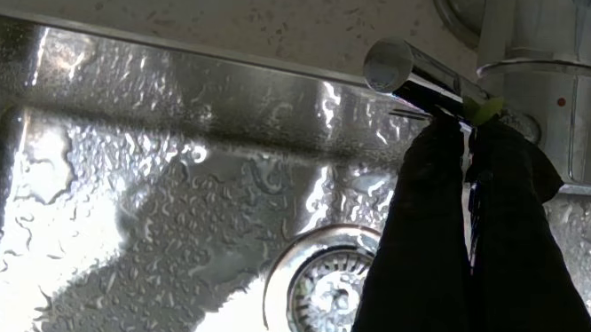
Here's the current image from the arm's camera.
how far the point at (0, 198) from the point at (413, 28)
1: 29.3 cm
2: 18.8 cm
1: 29.3 cm
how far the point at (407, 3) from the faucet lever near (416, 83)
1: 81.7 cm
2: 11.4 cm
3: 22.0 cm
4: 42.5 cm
2: 11.4 cm
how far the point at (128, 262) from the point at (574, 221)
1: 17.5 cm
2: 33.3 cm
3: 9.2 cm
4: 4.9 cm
2: 33.3 cm
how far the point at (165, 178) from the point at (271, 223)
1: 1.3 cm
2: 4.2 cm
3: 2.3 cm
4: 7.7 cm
4: 7.7 cm
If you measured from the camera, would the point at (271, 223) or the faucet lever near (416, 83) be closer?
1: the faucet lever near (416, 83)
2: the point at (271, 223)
1: the faucet lever near (416, 83)
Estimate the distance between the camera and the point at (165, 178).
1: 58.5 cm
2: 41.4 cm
2: 41.4 cm
